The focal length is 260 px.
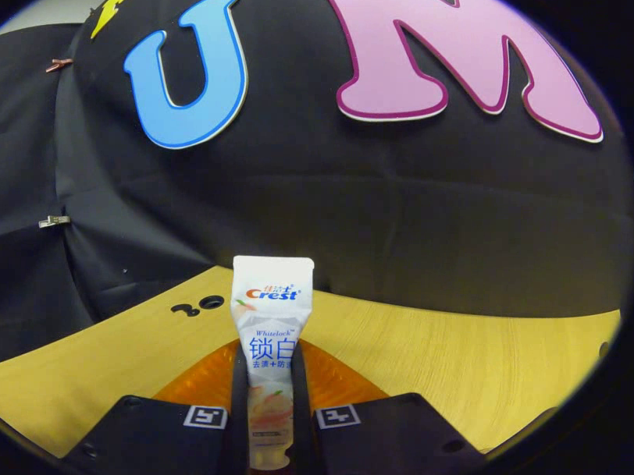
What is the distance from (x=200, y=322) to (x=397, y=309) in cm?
36.0

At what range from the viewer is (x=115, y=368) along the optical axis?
260mm

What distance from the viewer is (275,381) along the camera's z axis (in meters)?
0.107

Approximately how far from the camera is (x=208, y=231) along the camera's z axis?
0.510m

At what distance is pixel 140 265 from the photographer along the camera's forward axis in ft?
1.963

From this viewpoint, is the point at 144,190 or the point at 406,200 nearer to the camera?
the point at 406,200

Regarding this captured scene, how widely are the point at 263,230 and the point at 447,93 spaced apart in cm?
38.5

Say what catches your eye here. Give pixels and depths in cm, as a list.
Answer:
- toothpaste tube [269,334]: 11.8 cm

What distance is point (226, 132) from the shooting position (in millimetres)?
346

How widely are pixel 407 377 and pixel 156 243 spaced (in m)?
0.671

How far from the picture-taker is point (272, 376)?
0.355 ft

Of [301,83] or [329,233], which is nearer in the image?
[301,83]

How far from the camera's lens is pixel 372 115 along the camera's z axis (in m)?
0.255

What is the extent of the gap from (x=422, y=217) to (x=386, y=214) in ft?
0.167

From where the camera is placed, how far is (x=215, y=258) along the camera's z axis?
22.82 inches

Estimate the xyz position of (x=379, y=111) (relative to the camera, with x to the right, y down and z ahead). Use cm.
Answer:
(7.9, -15.9, 25.0)

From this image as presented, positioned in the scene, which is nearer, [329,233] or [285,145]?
[285,145]

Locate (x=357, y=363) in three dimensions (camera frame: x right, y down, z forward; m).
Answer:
(0.067, 0.201, 0.316)
